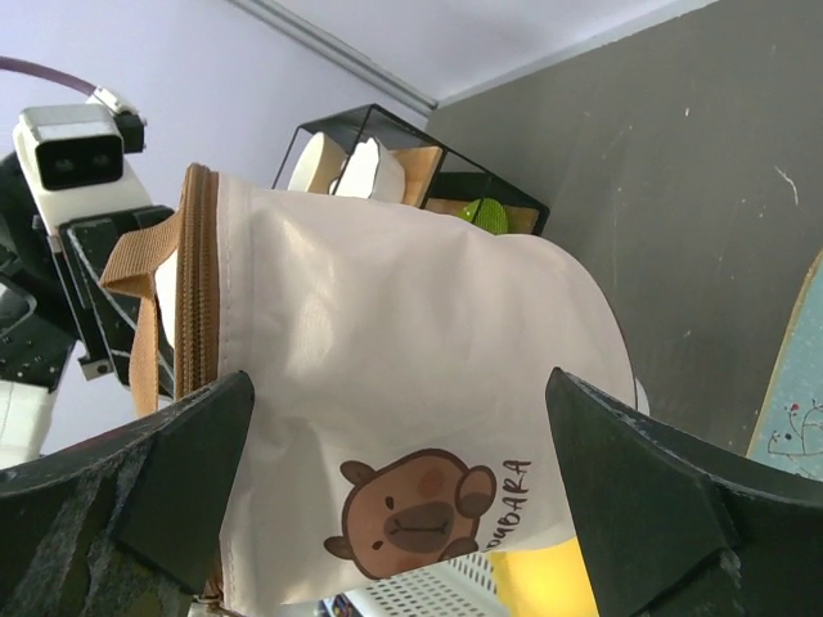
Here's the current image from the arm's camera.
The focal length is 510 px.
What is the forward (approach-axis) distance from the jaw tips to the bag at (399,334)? I'd say 1.9 centimetres.
